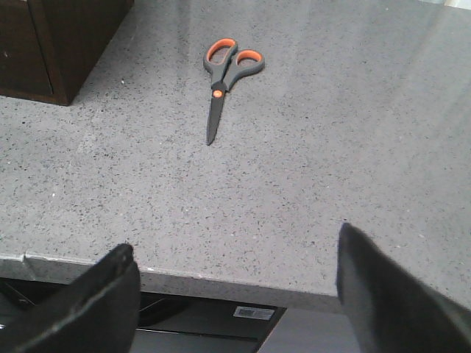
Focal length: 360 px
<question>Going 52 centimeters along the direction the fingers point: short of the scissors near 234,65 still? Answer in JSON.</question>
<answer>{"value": false}</answer>
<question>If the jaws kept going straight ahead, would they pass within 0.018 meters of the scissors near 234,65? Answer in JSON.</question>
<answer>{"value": false}</answer>
